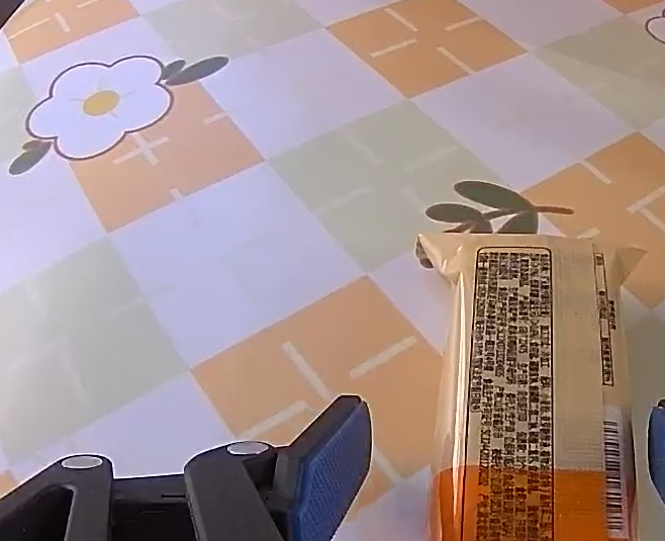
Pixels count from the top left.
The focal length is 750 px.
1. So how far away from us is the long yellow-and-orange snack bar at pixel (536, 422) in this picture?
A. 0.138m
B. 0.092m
A
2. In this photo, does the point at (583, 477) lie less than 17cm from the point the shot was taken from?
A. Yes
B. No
A
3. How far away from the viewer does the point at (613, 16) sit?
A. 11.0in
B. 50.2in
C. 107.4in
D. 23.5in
A
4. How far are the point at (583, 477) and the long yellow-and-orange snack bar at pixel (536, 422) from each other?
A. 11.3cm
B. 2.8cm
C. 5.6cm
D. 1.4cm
D
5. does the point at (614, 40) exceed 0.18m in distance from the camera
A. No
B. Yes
B
